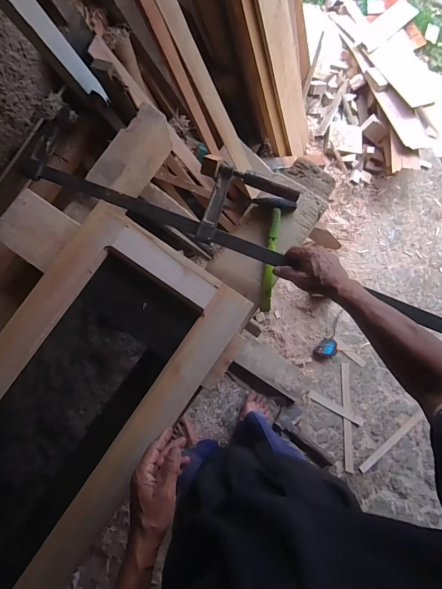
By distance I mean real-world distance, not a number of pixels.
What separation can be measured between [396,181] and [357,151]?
8.58 inches

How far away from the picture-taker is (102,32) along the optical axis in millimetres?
785

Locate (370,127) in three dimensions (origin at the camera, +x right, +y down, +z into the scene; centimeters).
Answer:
(62.1, -69.5, 138.7)

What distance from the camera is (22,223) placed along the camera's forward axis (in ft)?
2.055

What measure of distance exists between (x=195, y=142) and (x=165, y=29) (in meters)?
0.441

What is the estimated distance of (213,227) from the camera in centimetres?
64.1

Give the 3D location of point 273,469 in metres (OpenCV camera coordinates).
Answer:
(0.079, 0.264, 0.486)

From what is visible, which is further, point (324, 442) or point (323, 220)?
point (323, 220)

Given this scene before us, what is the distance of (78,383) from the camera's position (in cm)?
116.7

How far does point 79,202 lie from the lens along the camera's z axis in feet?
2.270

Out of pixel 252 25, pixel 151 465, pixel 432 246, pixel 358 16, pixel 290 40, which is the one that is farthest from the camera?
pixel 358 16

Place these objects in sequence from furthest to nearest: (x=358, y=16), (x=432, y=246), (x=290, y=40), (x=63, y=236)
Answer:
(x=358, y=16) > (x=432, y=246) > (x=290, y=40) > (x=63, y=236)

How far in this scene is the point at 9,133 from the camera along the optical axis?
800 millimetres

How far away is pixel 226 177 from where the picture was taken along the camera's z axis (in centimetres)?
65.0

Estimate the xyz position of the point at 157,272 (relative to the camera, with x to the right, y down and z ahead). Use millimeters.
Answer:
(-117, -41, 598)

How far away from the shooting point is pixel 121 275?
612mm

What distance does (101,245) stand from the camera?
60.2 centimetres

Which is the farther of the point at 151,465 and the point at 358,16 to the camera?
the point at 358,16

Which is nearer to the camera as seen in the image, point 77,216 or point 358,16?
point 77,216

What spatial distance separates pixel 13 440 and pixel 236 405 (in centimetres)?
81.1

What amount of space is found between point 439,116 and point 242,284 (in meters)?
1.267

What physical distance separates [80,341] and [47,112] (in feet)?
2.448

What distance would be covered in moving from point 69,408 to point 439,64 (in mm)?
2214
